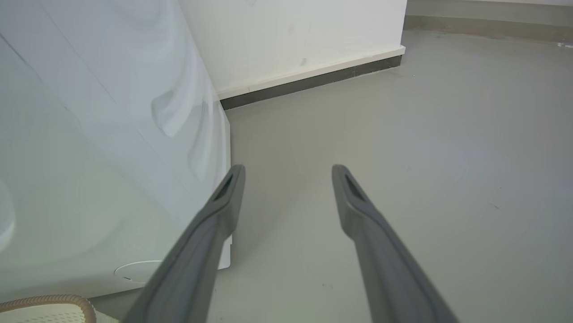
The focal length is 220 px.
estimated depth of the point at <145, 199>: 0.236 metres
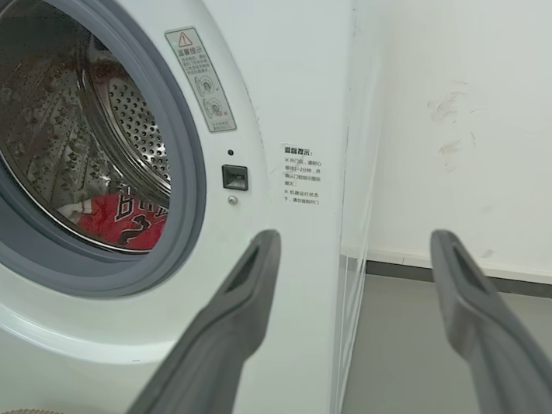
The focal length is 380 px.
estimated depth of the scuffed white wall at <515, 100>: 0.761 metres
